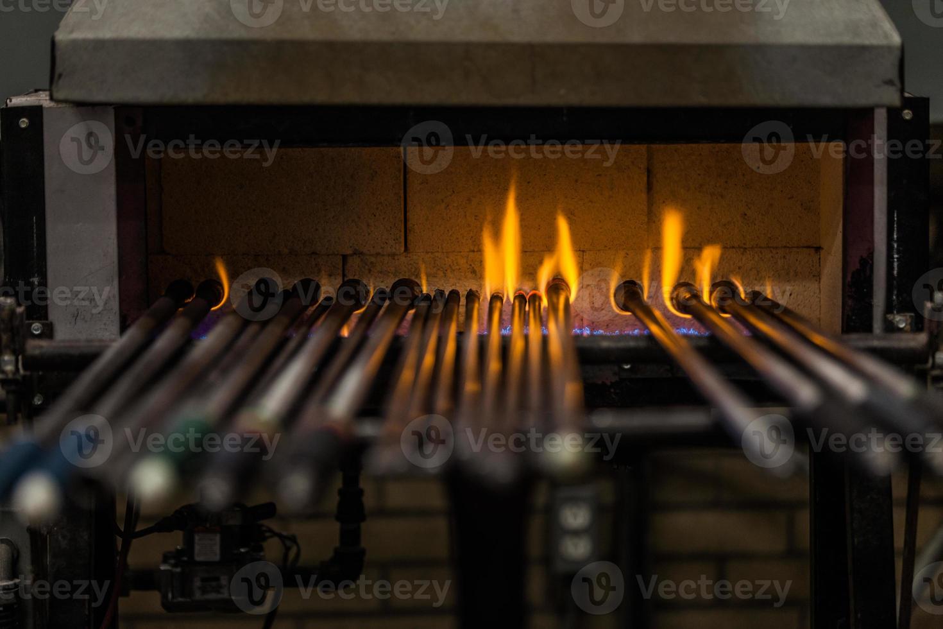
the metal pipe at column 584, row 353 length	80.0 centimetres
